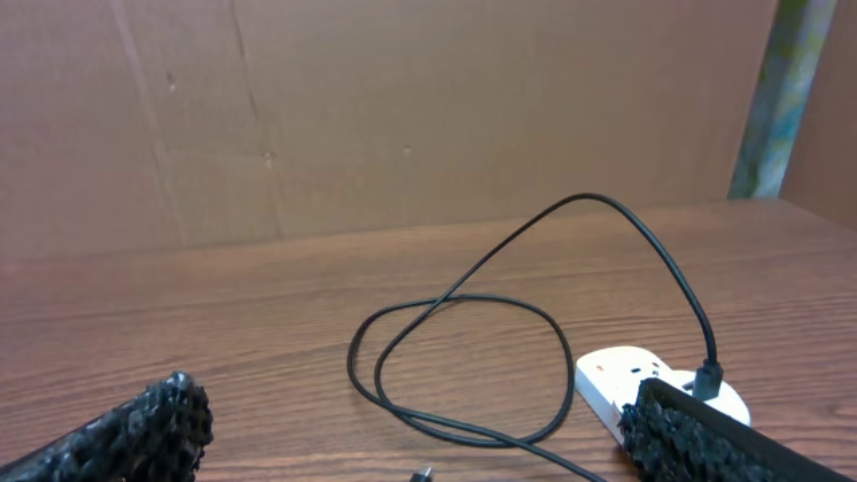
Prompt: Determine if the end effector, advanced 8.2 centimeters along its pointing direction, would still be short of the white plug.
Response: yep

Prompt: Which direction and how far sideways to align the fingertips with the white plug? Tell me briefly.
Response: That's 13 centimeters right.

